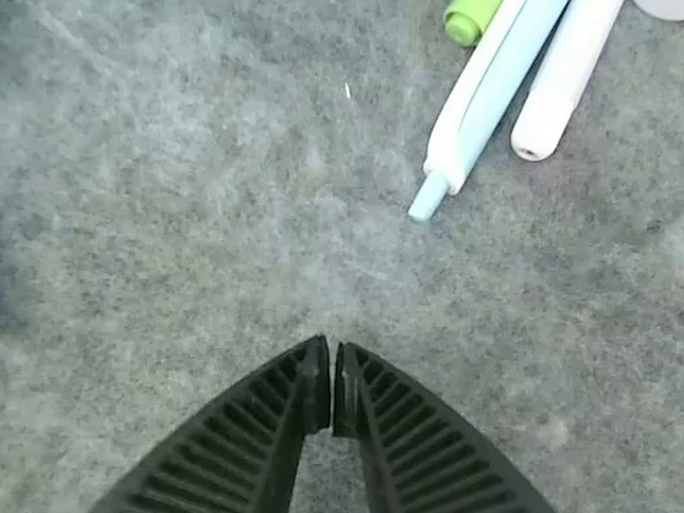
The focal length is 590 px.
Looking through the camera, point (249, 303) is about 13.6 centimeters away.
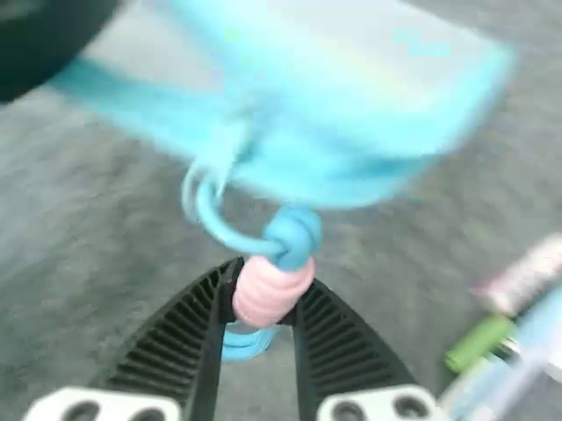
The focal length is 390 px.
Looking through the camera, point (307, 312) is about 10.7 centimeters away.
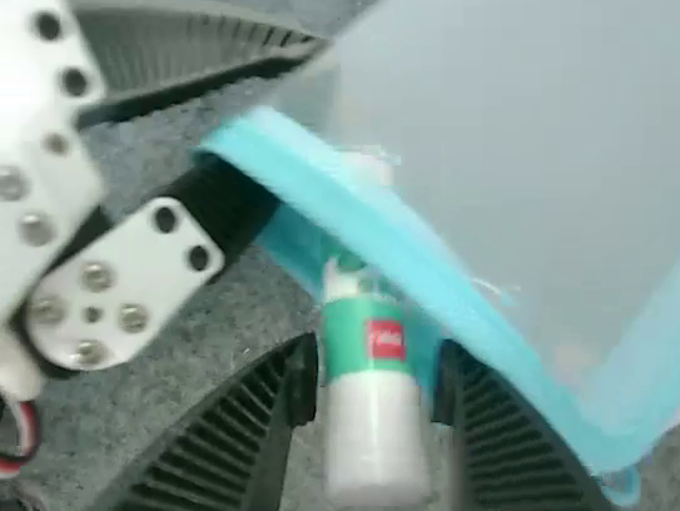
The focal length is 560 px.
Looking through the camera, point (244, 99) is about 24.4 centimeters away.
